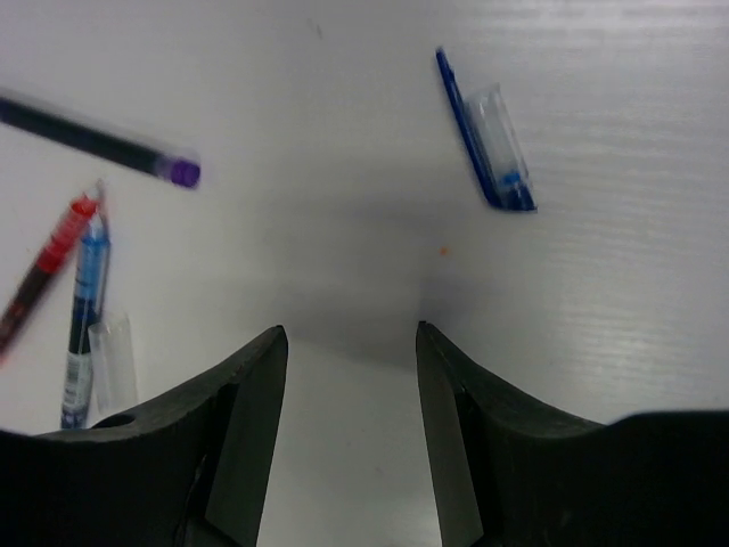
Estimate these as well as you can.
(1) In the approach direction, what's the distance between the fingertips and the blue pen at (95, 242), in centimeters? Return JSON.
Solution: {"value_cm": 3.8}
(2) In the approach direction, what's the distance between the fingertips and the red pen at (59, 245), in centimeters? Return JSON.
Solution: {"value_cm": 3.9}
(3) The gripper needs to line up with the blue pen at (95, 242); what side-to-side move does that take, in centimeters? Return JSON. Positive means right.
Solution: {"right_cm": -9.8}
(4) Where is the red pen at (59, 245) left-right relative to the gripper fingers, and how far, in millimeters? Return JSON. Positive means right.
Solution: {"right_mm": -113}
